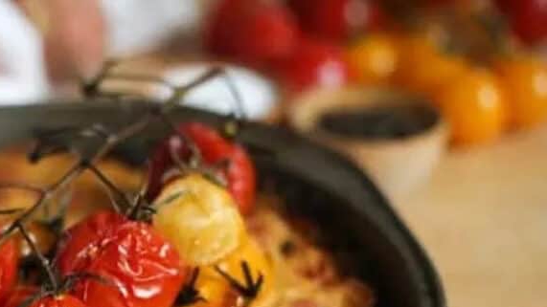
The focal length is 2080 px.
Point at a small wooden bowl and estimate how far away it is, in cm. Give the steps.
Location: (376, 152)
Opposite edges: (295, 99), (436, 164)
Size in the image = √((436 − 295)² + (164 − 99)²) = 155 px
True size ≈ 6.1 cm
Distance = focal length × true size / size in the image = 2080 × 6.1 / 155 = 81.9 cm
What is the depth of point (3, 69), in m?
0.833
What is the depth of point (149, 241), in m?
0.620
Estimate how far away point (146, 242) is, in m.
0.619
